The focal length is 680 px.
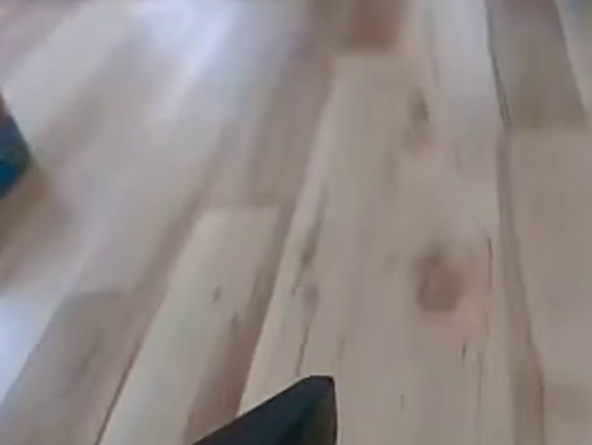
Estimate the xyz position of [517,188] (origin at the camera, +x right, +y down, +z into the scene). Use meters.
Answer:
(0.094, -0.015, 0.283)

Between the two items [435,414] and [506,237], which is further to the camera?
[506,237]

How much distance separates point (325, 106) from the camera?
37.9 cm

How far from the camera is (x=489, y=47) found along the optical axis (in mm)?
393

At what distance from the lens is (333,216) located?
0.30m

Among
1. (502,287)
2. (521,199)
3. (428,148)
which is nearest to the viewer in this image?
(502,287)

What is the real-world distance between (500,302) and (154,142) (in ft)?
0.72

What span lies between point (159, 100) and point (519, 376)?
0.29 m

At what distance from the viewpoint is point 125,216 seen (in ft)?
1.10

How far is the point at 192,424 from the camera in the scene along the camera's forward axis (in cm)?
22.8

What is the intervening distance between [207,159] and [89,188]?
5.8 cm

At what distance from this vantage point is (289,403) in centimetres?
9.3

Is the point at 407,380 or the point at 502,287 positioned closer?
the point at 407,380

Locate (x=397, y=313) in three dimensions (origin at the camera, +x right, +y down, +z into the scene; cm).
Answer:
(3.6, 3.2, 24.3)

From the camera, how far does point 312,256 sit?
0.28m

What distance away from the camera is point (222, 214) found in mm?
320

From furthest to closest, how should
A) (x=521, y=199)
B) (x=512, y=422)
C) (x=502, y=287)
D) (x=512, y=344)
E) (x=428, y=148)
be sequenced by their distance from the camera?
(x=428, y=148), (x=521, y=199), (x=502, y=287), (x=512, y=344), (x=512, y=422)

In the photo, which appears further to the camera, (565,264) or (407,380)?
(565,264)

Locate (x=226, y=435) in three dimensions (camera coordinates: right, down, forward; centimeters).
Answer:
(-0.8, 2.5, 8.3)

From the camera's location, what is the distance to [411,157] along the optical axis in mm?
321

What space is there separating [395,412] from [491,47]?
0.845 ft

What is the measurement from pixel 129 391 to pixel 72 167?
0.561ft

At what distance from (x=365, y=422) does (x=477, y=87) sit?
0.21 meters
